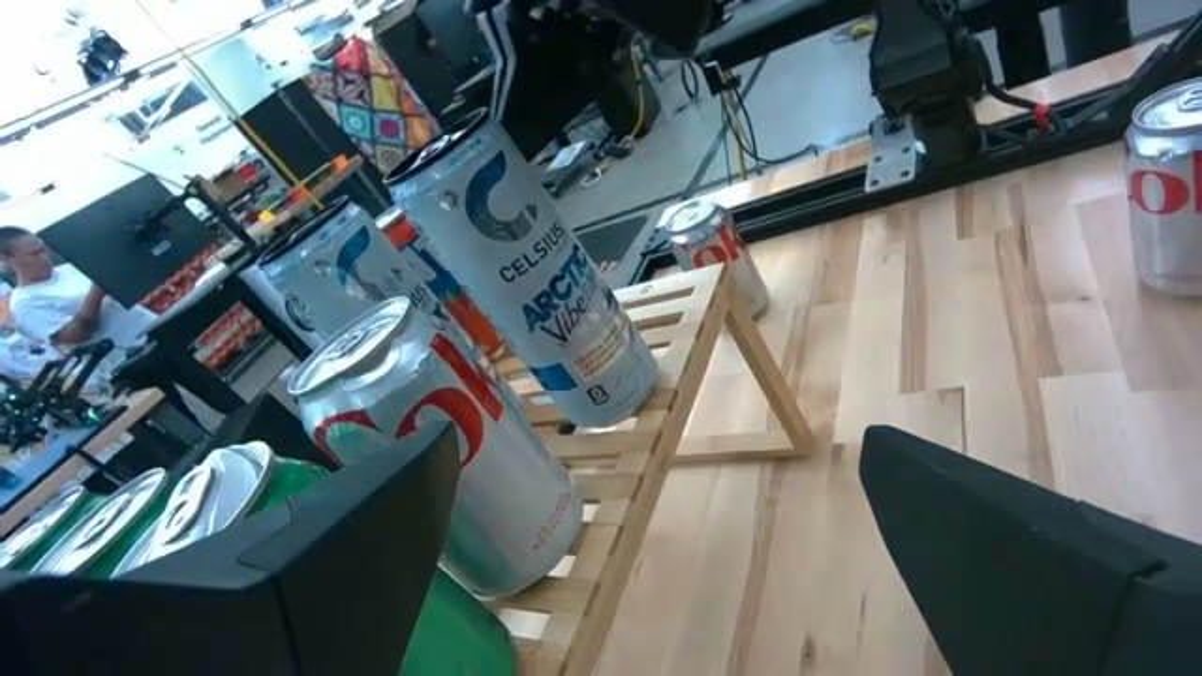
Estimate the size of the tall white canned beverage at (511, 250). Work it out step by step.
True size ~ 14.5 cm
Edges: (433, 143), (629, 414)
Size in pixels = sqrt((629 - 433)**2 + (414 - 143)**2) = 334 px
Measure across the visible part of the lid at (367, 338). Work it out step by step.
True size ~ 5.2 cm
Edges: (291, 393), (411, 308)
Size in pixels = sqrt((411 - 291)**2 + (393 - 308)**2) = 147 px
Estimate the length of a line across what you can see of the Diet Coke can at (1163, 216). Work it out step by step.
True size ~ 12.3 cm
Edges: (1163, 91), (1163, 290)
Size in pixels = 290 - 91 = 199 px
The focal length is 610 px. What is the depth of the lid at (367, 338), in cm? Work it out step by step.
Depth = focal length * true size / size in pixels = 610 * 5.2 / 147 = 21.6 cm
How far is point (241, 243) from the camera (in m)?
3.059
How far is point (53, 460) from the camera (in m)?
2.186
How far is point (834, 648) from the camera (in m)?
0.338
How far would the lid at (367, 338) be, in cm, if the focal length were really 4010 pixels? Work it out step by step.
Depth = focal length * true size / size in pixels = 4010 * 5.2 / 147 = 141.9 cm
